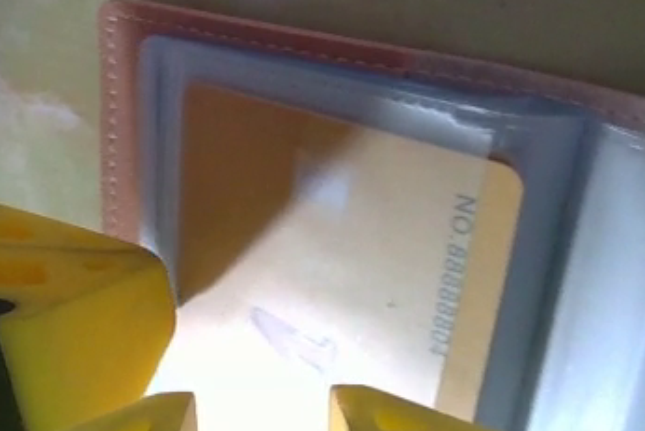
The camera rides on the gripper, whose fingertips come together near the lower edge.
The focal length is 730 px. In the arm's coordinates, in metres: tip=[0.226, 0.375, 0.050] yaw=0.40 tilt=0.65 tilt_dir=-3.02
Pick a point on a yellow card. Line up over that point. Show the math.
Yellow card: pixel (375, 250)
Where the gripper would land: (345, 349)
Gap right in the picture ≈ 0.005 m
Gap up in the picture ≈ 0.017 m
Picture right, in the arm's axes = (cos(yaw), sin(yaw)) = (cos(0.40), sin(0.40)) = (0.921, 0.389)
Picture up, in the arm's axes = (-sin(yaw), cos(yaw)) = (-0.389, 0.921)
Move = gap right × picture right + gap up × picture up = 0.005 × (0.921, 0.389) + 0.017 × (-0.389, 0.921) = (-0.002, 0.018) m
New position = tip + move = (0.226, 0.375) + (-0.002, 0.018) = (0.224, 0.393) m
Length of the move = √((-0.002)² + 0.018²) = 0.018 m
Lined up already (within 0.02 m)? 0.018 < 0.02, so yes
